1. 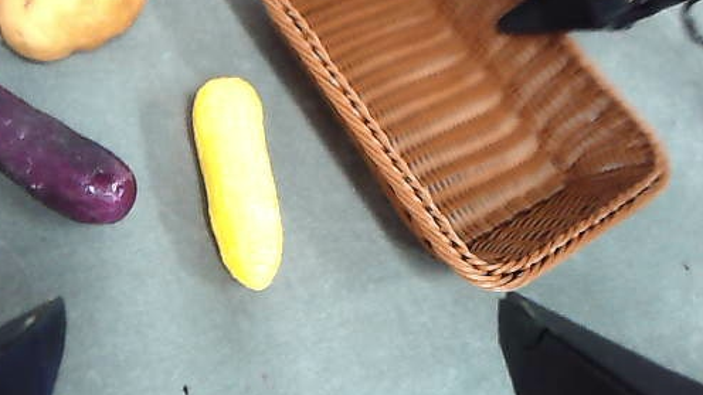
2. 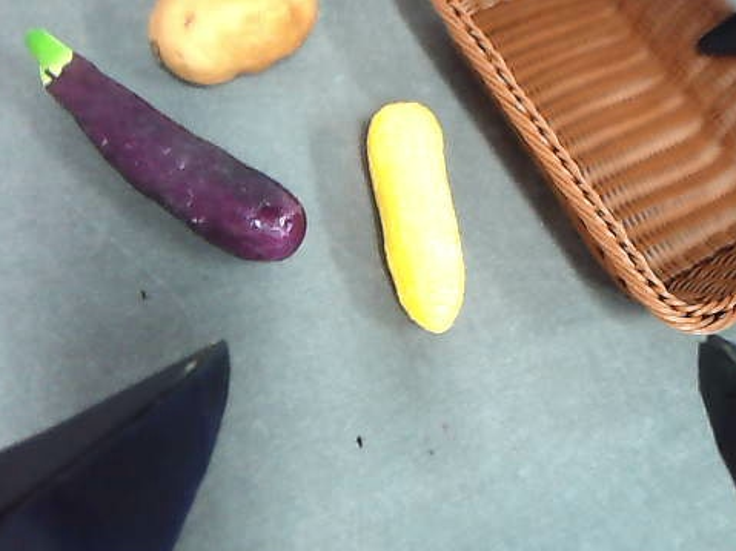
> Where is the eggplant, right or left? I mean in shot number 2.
Left.
